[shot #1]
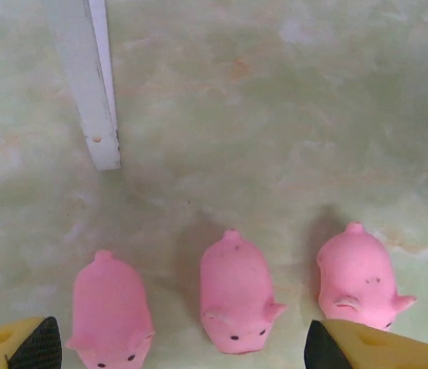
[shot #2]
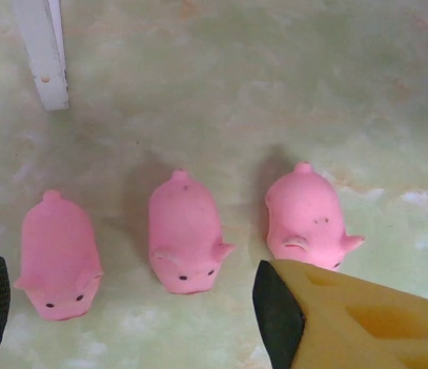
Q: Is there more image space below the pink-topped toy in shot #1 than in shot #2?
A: no
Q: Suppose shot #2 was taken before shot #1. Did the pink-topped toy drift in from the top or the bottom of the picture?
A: the top
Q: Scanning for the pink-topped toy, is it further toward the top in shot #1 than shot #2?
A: no
